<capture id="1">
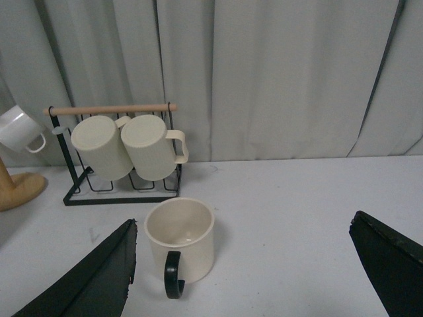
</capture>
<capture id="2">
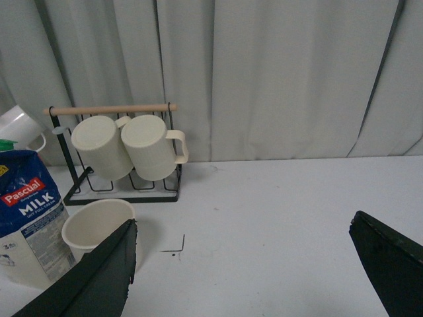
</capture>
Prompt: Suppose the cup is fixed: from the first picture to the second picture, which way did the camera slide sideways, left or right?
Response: right

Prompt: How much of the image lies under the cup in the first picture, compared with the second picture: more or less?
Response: less

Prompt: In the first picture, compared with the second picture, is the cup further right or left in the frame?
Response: right

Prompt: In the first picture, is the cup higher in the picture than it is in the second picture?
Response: no

